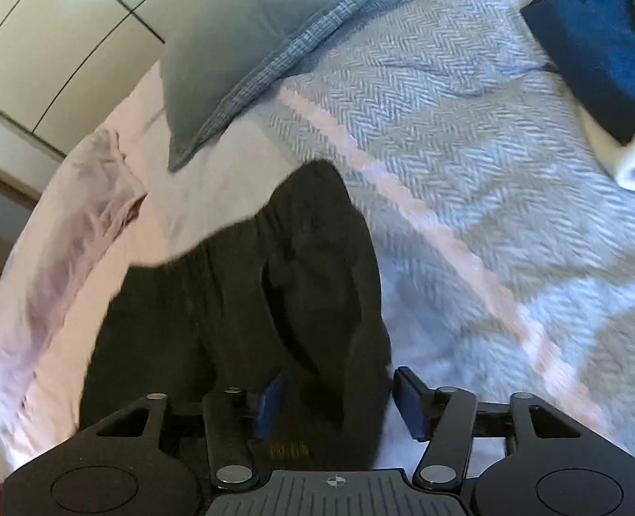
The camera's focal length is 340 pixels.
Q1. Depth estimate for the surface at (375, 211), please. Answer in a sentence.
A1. Relative to the camera, the surface at (375, 211) sits at a depth of 27.6 centimetres.

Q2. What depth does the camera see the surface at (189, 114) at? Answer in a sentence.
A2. From the lens, the surface at (189, 114) is about 44.3 centimetres away.

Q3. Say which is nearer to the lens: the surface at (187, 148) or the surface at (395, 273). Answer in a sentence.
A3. Of the surface at (187, 148) and the surface at (395, 273), the one in front from the camera's view is the surface at (395, 273).

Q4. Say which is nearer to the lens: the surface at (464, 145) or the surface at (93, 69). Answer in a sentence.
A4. Looking at the surface at (464, 145) and the surface at (93, 69), what sits nearer the lens is the surface at (464, 145).

